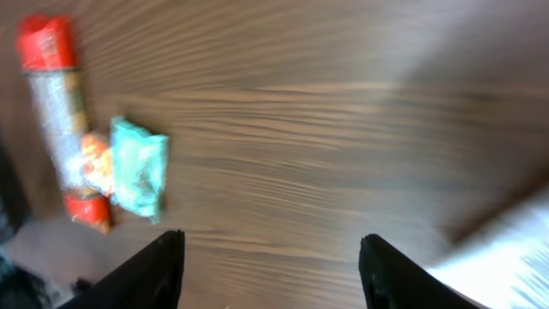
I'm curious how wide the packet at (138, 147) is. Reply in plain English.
Looks like 6.6 cm.

